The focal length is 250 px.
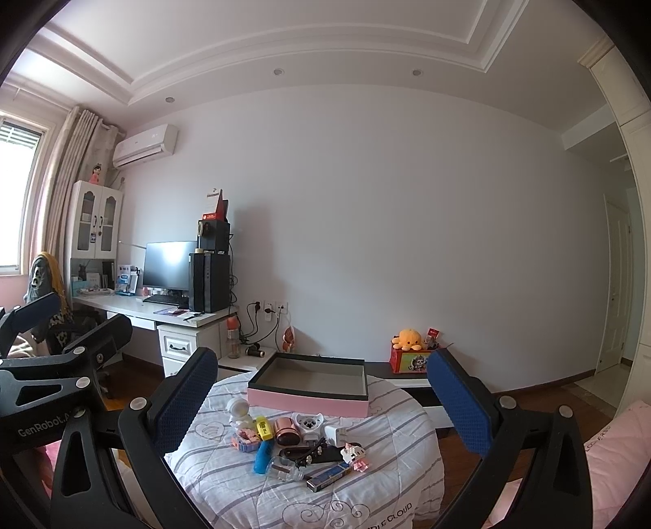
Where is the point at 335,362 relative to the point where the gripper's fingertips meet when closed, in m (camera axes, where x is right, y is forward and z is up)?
(0.045, 0.613, -0.219)

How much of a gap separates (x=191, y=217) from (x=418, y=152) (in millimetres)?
1838

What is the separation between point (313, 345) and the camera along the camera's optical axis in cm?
170.3

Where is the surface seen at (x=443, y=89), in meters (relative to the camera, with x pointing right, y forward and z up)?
(1.032, 1.461, 1.590)

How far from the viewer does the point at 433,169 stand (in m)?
1.589

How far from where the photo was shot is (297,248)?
5.576ft

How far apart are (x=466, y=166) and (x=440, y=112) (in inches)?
20.64

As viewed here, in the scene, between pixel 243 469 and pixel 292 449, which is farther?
pixel 292 449

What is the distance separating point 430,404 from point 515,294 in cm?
112.1

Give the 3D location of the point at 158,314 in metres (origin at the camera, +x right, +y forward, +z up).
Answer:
(-0.979, 1.288, -0.213)

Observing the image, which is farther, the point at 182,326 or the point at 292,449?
the point at 182,326

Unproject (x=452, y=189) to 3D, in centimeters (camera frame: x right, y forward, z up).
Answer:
(97.1, 157.9, 65.9)

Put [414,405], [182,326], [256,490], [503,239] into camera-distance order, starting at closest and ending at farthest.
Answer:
1. [256,490]
2. [414,405]
3. [182,326]
4. [503,239]

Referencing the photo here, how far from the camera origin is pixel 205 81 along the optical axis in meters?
1.462

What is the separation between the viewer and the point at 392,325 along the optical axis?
1.645m

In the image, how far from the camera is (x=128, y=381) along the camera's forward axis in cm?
158.5

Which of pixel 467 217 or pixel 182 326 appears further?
pixel 467 217

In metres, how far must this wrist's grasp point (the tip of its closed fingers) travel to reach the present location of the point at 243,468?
0.350

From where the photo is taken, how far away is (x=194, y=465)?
0.297m

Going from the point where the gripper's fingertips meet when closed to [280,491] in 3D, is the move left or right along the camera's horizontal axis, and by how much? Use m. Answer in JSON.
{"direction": "left", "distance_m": 0.060}

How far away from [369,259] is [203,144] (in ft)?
5.552

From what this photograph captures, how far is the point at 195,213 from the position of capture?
70.28 inches

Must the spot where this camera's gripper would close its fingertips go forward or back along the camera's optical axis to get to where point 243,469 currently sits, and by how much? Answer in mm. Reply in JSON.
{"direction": "forward", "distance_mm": 179}

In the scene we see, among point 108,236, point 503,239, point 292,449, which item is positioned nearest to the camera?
point 292,449

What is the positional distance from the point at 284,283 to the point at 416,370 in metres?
1.049

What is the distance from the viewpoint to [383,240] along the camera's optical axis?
1641 mm

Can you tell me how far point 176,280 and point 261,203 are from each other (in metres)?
0.842
